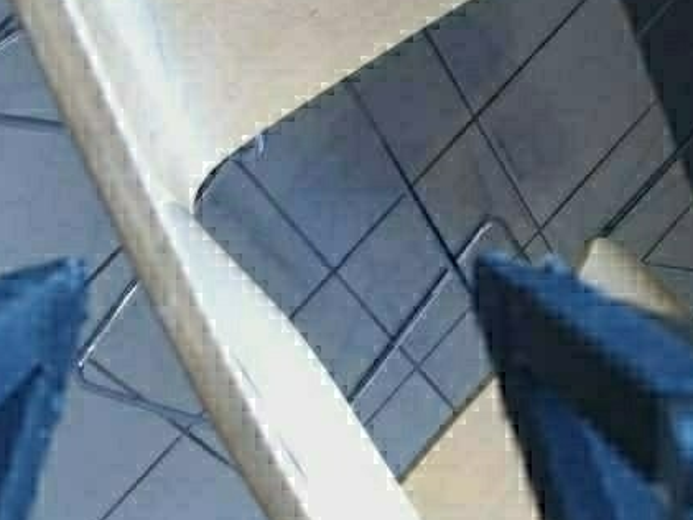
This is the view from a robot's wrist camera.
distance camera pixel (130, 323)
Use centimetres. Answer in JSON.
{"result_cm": 117.6}
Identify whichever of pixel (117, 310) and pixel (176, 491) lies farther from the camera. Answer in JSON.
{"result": "pixel (176, 491)"}
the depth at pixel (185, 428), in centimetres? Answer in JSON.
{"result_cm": 130.2}
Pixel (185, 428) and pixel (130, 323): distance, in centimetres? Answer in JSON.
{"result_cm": 18.7}
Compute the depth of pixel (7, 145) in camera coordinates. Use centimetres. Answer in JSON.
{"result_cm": 99.4}
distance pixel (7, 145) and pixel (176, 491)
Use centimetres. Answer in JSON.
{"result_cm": 53.0}
